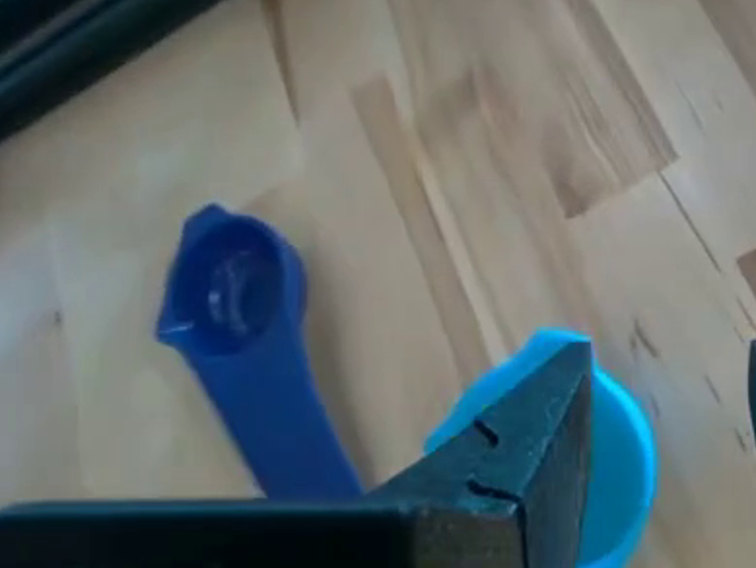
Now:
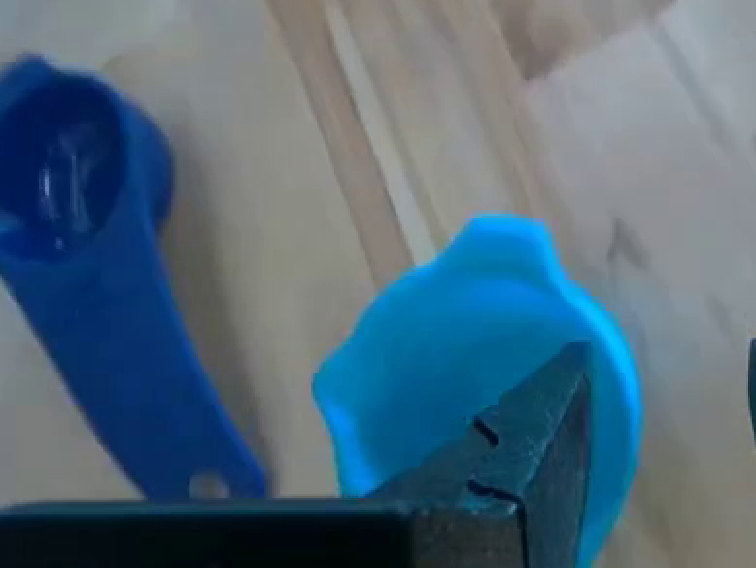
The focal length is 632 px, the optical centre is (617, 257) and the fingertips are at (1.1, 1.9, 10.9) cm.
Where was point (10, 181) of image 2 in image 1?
[192, 295]
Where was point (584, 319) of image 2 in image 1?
[616, 401]
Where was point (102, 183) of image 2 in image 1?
[259, 298]
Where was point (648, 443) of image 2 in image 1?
[664, 491]
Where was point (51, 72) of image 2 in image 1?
[224, 215]
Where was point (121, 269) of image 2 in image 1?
[278, 362]
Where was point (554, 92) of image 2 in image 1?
[590, 227]
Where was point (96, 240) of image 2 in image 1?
[259, 339]
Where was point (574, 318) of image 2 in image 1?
[609, 399]
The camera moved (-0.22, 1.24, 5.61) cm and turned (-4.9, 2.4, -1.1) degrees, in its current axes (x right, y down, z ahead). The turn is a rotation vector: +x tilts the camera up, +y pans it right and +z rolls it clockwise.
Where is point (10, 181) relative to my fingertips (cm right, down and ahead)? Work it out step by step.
Same point in image 1: (192, 295)
Lens distortion: small
Corrected for the turn = (192, 295) rotated by (4.9, -2.4, 1.1) degrees = (153, 233)
Parallax in x = 153 - 10 = 143 px
Pixels from centre = 153 - 617 = -464 px
Depth = (focal length * move right - pixels from centre * move ahead) / parallax = (632 * (-0.22) - (-464) * 5.61) / 143 = (-139.04 - (-2603.04)) / 143 = 2464 / 143 = 17.2 cm
Right of the camera ~ -16.7 cm
Down from the camera ~ -2.1 cm
Offset = (right, down, depth) - fingertips = (-16.7, -2.1, 17.2) - (1.1, 1.9, 10.9) = (-17.8, -4.0, 6.3) cm
Between the fingers? no
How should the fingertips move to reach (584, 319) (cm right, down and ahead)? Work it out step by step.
Same point in image 1: (616, 401)
Lens distortion: small
Corrected for the turn = (616, 401) rotated by (4.9, -2.4, 1.1) degrees = (588, 345)
Parallax in y = 345 - 319 = 26 px
Pixels from centre = 345 - 257 = 88 px
Depth = (focal length * move down - pixels from centre * move ahead) / parallax = (632 * 1.24 - 88 * 5.61) / 26 = (783.68 - 493.68) / 26 = 290 / 26 = 11.2 cm
Right of the camera = (x - centre x) * depth / focal length = (584 - 617) * 11.2 / 632 = -0.6 cm
Down from the camera = (y - centre y) * depth / focal length = (319 - 257) * 11.2 / 632 = 1.1 cm
Offset = (right, down, depth) - fingertips = (-0.6, 1.1, 11.2) - (1.1, 1.9, 10.9) = (-1.7, -0.8, 0.3) cm
Between the fingers? maybe
